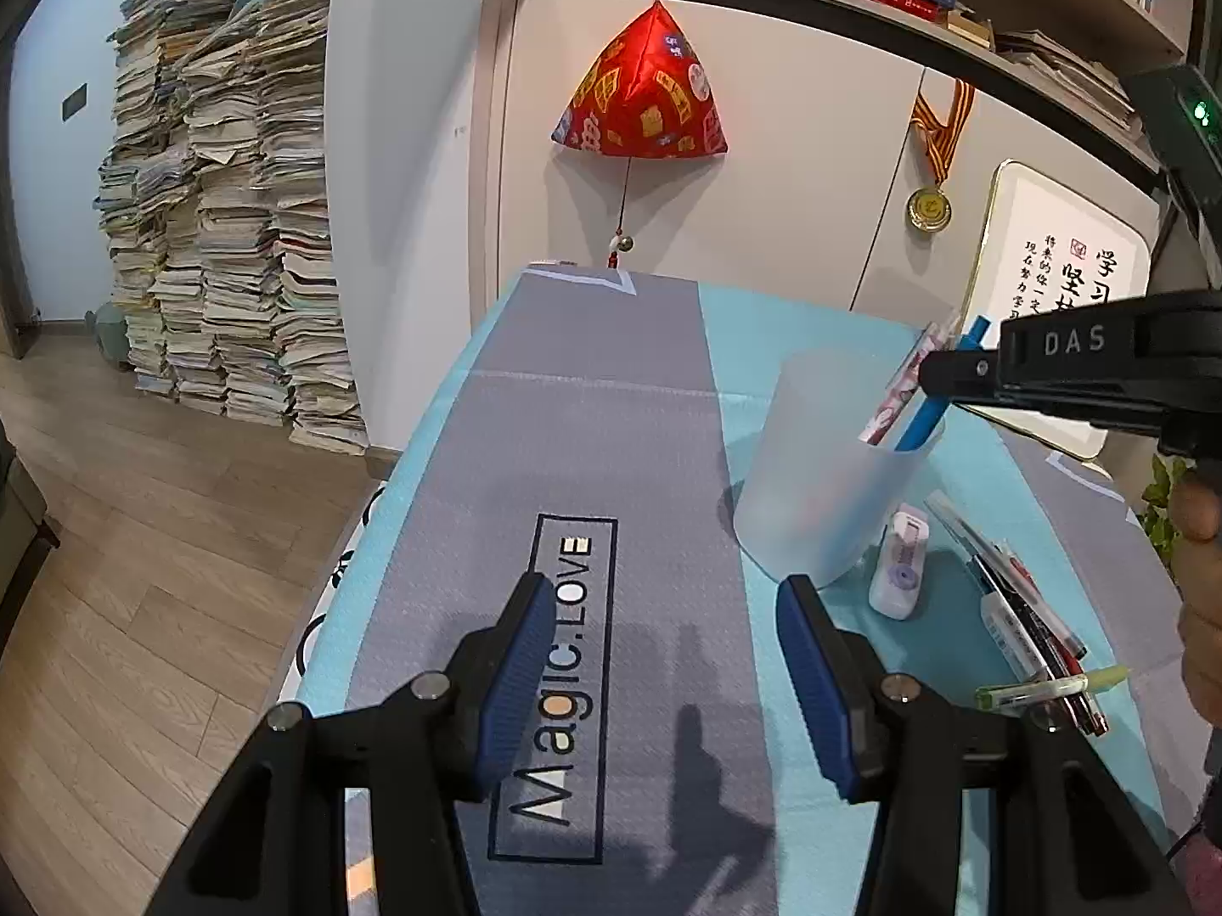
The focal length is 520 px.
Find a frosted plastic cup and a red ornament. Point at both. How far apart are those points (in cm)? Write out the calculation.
Frosted plastic cup: pixel (819, 495), depth ≈ 20.8 cm
Red ornament: pixel (644, 100), depth ≈ 41.3 cm
Gap across the image ≈ 36.4 cm
Depth gap = 41.3 - 20.8 = 20.5 cm
Distance = √(gap across the image² + depth gap²) = √(36.4² + 20.5²) = 41.8 cm
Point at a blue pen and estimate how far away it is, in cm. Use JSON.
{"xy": [931, 407], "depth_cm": 18.7}
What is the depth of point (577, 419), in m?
0.310
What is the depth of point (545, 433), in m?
0.297
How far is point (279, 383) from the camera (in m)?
0.863
